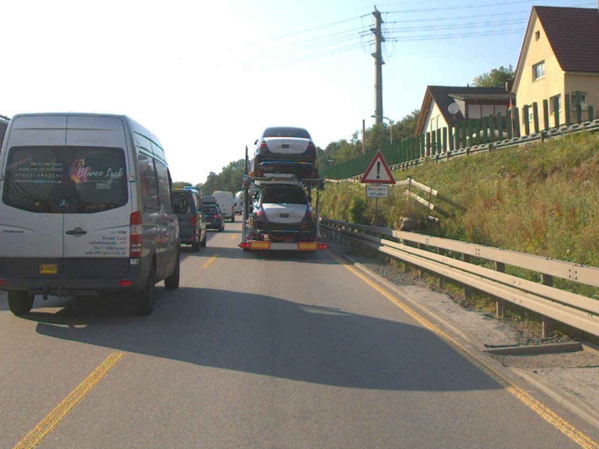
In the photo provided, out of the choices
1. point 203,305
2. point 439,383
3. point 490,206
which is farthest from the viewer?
point 490,206

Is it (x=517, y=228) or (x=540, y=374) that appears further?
(x=517, y=228)

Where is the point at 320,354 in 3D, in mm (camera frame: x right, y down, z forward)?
(224, 1282, 8788)

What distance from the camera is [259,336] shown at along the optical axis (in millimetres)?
9932

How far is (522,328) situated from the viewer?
1049 cm

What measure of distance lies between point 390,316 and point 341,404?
5.15 m

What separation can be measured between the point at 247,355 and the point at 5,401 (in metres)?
2.78

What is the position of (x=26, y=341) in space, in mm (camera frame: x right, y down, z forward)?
(-3023, 1237, 9331)

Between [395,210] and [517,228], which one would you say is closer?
[517,228]

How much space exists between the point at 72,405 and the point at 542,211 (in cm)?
1547

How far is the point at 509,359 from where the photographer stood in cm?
904

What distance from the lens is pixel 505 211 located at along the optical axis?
22.2 m

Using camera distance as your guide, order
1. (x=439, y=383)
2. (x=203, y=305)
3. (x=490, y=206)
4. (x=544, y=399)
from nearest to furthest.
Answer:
(x=544, y=399)
(x=439, y=383)
(x=203, y=305)
(x=490, y=206)

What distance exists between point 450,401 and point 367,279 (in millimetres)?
11075

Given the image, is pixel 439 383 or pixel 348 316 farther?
pixel 348 316

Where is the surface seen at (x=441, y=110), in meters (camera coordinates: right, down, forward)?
(12.79, -9.77, 76.08)

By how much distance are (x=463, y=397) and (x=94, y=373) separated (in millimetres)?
3262

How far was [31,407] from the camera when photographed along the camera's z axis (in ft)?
20.9

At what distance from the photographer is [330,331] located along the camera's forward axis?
34.7 ft

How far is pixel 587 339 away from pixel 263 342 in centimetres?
359

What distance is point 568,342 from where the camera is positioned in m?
9.35

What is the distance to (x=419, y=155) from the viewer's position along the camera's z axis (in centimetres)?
4584

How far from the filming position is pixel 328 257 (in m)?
24.7
